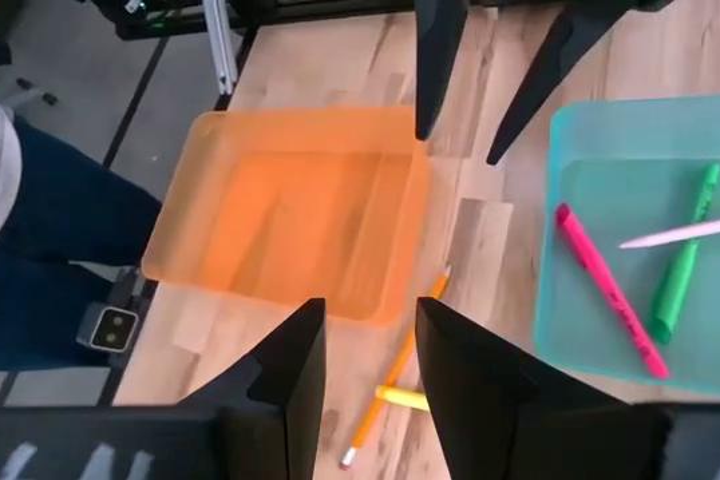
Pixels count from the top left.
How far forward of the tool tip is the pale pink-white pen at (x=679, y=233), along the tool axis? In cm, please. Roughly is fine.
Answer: 19
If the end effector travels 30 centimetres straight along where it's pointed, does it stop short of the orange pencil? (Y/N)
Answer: N
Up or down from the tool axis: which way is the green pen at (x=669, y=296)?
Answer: down
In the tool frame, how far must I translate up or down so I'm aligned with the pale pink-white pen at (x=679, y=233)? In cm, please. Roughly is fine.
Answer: down: 4
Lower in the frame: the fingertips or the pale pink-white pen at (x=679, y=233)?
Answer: the fingertips
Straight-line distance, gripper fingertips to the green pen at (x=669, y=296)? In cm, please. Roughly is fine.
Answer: 29
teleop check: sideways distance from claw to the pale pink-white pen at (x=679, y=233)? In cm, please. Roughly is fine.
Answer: right: 23
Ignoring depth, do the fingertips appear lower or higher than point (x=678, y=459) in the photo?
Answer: higher
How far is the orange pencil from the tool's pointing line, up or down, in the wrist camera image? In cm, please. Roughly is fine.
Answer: down: 22
